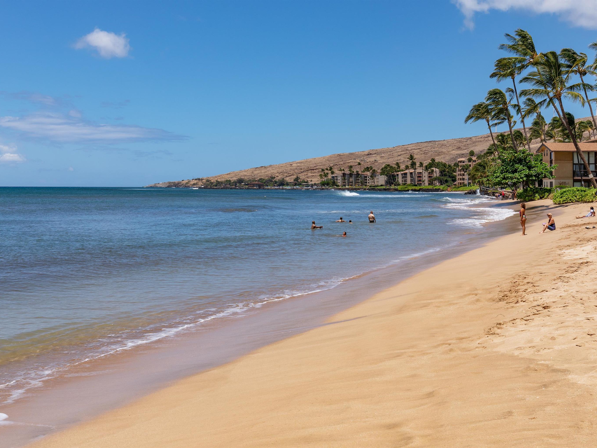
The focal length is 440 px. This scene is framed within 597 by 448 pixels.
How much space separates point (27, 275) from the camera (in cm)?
1491

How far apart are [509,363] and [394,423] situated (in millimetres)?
1746

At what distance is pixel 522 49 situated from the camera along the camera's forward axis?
40354mm

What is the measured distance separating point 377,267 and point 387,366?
10.5 metres

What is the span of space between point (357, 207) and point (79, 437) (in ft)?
209

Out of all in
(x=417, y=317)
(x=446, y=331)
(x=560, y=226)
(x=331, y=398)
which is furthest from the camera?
(x=560, y=226)

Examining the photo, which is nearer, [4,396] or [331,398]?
[331,398]

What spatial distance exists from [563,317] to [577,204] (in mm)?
35386

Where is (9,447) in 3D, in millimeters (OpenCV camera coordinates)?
(-2992, 2308, 4549)

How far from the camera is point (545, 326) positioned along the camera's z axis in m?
5.66

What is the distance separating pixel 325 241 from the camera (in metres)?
23.9

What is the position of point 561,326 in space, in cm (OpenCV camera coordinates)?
(332, 129, 550)

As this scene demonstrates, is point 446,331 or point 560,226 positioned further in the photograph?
point 560,226

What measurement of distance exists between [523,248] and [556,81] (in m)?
28.9

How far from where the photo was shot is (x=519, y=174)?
48.6 m

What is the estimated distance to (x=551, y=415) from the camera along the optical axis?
11.5 feet

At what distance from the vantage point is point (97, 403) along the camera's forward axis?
5495mm

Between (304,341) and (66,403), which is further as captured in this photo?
(304,341)

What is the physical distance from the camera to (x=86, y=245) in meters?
22.8

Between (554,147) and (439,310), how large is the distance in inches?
2436

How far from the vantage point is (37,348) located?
7756 millimetres

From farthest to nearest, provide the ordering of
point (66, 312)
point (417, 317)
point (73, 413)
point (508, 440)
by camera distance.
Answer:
1. point (66, 312)
2. point (417, 317)
3. point (73, 413)
4. point (508, 440)

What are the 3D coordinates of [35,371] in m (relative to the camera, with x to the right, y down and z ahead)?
(-4.05, 2.27, 6.76)
